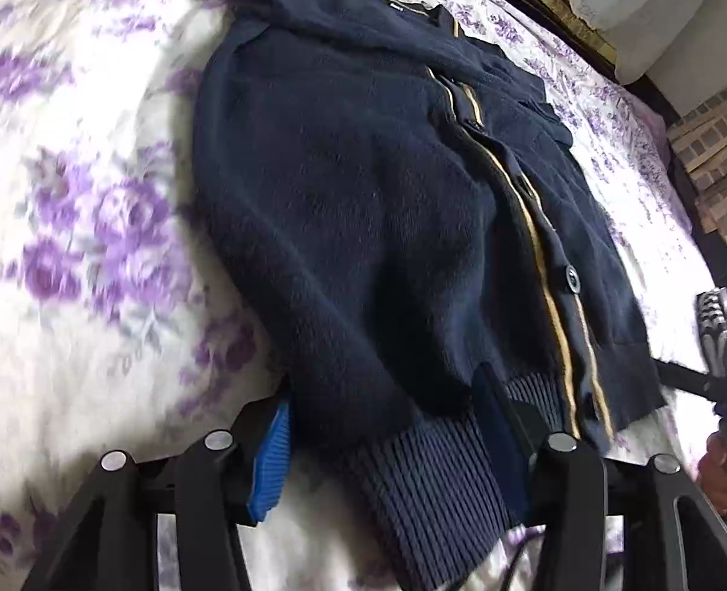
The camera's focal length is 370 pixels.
Question: Can you tell me whether the spot at pixel (521, 188) or the spot at pixel (638, 231) is closer to the camera? Use a full sentence.
Answer: In the depth comparison of the spot at pixel (521, 188) and the spot at pixel (638, 231), the closer one is the spot at pixel (521, 188).

Question: distance from camera to the spot at pixel (95, 233)? Use a full sentence.
Answer: In this image, the depth of the spot at pixel (95, 233) is roughly 0.091 m.

Question: Camera-wise, the spot at pixel (518, 538) or the spot at pixel (322, 549), which is closer? Use a full sentence.
Answer: Looking at the spot at pixel (518, 538) and the spot at pixel (322, 549), the camera sits closer to the spot at pixel (322, 549).

Question: How far away does the spot at pixel (617, 53) sit from the point where this was shot? Use a full sentence.
Answer: The camera sees the spot at pixel (617, 53) at a depth of 0.626 m.

Question: How far is the spot at pixel (469, 400) from where the picture was taken? Use a full sentence.
Answer: From the viewpoint of this photo, the spot at pixel (469, 400) is 0.120 m away.

